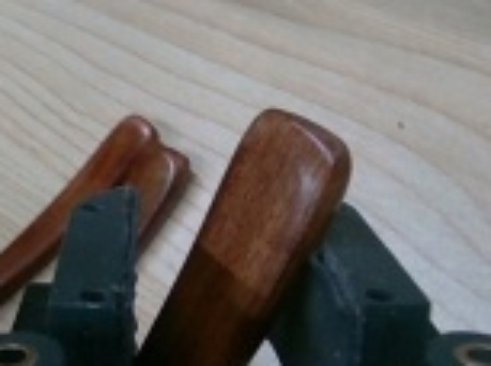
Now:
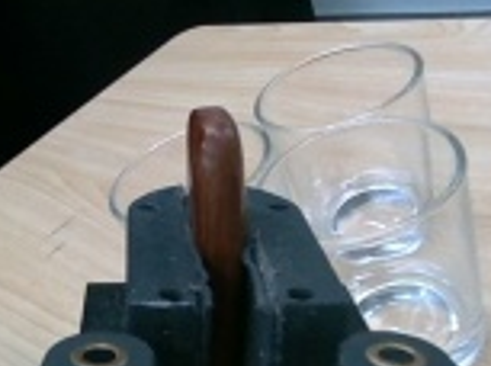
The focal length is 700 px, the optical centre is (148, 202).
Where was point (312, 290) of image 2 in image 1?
on the gripper
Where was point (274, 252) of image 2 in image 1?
on the gripper
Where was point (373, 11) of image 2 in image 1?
out of view
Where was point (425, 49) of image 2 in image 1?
out of view
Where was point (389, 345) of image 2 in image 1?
on the gripper
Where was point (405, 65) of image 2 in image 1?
out of view
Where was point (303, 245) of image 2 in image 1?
on the gripper
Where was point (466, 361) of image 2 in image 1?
out of view
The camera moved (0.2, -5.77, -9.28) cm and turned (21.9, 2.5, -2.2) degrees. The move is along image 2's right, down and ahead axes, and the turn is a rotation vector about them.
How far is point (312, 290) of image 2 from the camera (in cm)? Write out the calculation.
Same point in image 1: it moves with the camera, so can't triangulate
Depth ≈ 7.9 cm
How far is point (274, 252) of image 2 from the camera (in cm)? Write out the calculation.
Same point in image 1: it moves with the camera, so can't triangulate
Depth ≈ 8.9 cm
